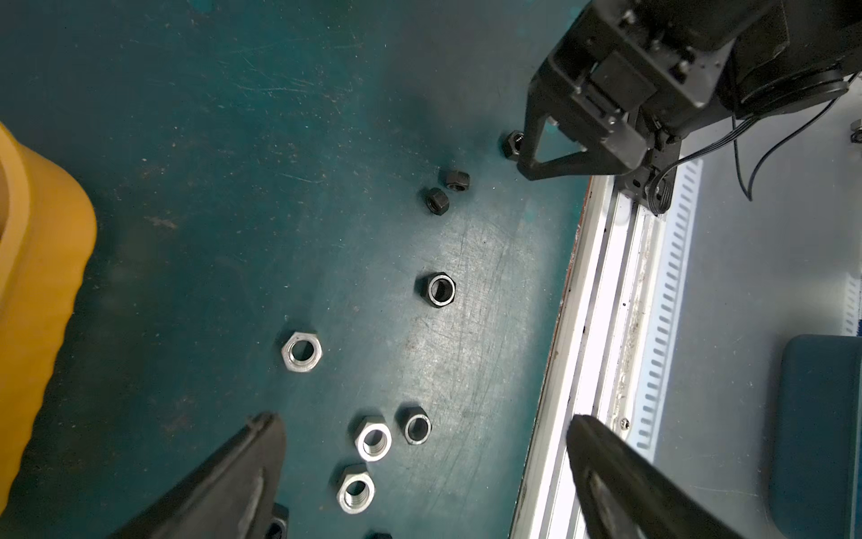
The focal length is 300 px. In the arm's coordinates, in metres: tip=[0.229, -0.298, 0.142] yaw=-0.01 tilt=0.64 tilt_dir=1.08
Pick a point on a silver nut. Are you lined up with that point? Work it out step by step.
Silver nut: pixel (357, 485)
Spot straight below the gripper: (367, 350)
Error right in the picture ≈ -0.006 m
Error up in the picture ≈ -0.087 m
Picture right, in the arm's axes = (cos(yaw), sin(yaw)) = (cos(-0.01), sin(-0.01)) = (1.000, -0.010)
Picture up, in the arm's axes = (-sin(yaw), cos(yaw)) = (0.010, 1.000)
Move = error right × picture right + error up × picture up = -0.006 × (1.000, -0.010) + (-0.087) × (0.010, 1.000) = (-0.007, -0.087) m
New position = tip + move = (0.229, -0.298) + (-0.007, -0.087) = (0.222, -0.385) m
Length of the move = √((-0.007)² + (-0.087)²) = 0.087 m
Lined up (within 0.02 m)? 0.087 ≥ 0.02, so no
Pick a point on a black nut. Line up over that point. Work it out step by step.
Black nut: pixel (435, 197)
Spot straight below the gripper: (367, 350)
Error right in the picture ≈ 0.046 m
Error up in the picture ≈ 0.105 m
Picture right, in the arm's axes = (cos(yaw), sin(yaw)) = (cos(-0.01), sin(-0.01)) = (1.000, -0.010)
Picture up, in the arm's axes = (-sin(yaw), cos(yaw)) = (0.010, 1.000)
Move = error right × picture right + error up × picture up = 0.046 × (1.000, -0.010) + 0.105 × (0.010, 1.000) = (0.047, 0.105) m
New position = tip + move = (0.229, -0.298) + (0.047, 0.105) = (0.276, -0.193) m
Length of the move = √(0.047² + 0.105²) = 0.115 m
Lined up before the move (within 0.02 m)? 0.115 ≥ 0.02, so no
